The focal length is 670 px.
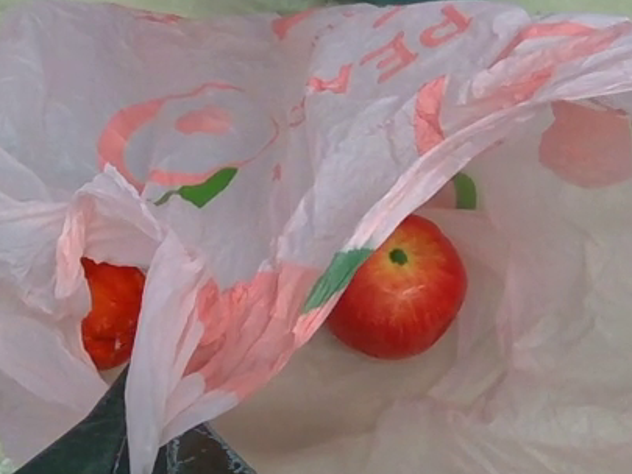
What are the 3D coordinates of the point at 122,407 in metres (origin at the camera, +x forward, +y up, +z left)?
(0.107, -0.028, 0.032)

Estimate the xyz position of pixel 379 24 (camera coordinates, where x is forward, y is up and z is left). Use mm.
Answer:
(243, 74, -21)

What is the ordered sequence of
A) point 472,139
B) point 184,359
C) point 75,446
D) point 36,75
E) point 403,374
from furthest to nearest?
point 403,374
point 36,75
point 472,139
point 184,359
point 75,446

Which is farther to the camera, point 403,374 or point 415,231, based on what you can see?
point 403,374

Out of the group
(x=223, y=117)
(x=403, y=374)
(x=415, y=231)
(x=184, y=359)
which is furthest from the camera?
(x=403, y=374)

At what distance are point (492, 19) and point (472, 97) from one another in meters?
0.039

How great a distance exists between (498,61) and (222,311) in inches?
4.20

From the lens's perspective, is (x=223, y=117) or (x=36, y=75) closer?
(x=36, y=75)

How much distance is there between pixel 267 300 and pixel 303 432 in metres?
0.249

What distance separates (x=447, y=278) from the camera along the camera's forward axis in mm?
345

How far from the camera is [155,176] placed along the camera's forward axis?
26.6 centimetres

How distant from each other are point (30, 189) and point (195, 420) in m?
0.152

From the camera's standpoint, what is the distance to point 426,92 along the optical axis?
0.639 feet

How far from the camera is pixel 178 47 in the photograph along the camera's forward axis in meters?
0.325

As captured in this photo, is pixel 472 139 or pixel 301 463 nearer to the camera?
pixel 472 139

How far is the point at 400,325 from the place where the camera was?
34.3cm

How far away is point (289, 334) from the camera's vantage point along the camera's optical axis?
142 mm

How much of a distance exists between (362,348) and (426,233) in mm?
68

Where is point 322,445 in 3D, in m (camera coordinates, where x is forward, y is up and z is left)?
(0.375, -0.116, -0.002)

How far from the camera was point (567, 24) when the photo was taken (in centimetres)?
19.1

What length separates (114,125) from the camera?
0.903 ft

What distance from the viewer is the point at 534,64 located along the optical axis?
0.607 feet
